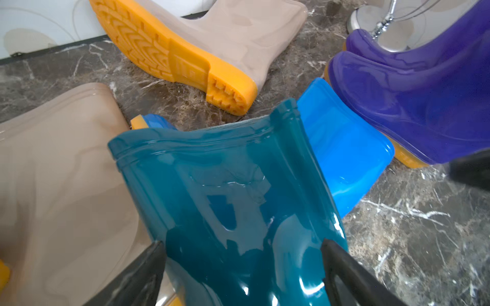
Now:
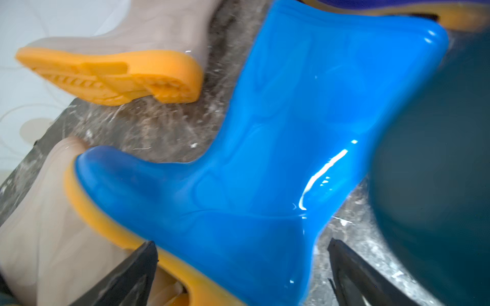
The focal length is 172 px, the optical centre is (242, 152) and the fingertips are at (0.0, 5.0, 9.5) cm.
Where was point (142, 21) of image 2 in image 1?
[224, 36]
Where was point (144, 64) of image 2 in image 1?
[224, 73]
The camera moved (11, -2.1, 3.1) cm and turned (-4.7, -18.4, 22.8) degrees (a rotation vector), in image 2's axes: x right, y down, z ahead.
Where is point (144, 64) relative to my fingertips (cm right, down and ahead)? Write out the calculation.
Match in image 1: (224, 73)
Lens distortion: small
With the camera's turn undone = (224, 73) rotated by (4.7, 18.4, -22.8) degrees = (245, 59)
Shift in x = 245 - 144 = 101 px
Pixels from centre = 245 - 242 = 3 px
Depth = (focal length × move right - pixels from centre × move ahead) / shift = (172 × 11 - 3 × 3.1) / 101 = (1892 - 9.3) / 101 = 1882.7 / 101 = 18.6 cm
Right of the camera ≈ -10.7 cm
Down from the camera ≈ -9.0 cm
Offset = (right, down, depth) - fingertips = (-10.7, -9.0, 18.6) - (0.0, 5.0, 9.5) = (-10.7, -14.0, 9.1) cm
Between the fingers? no
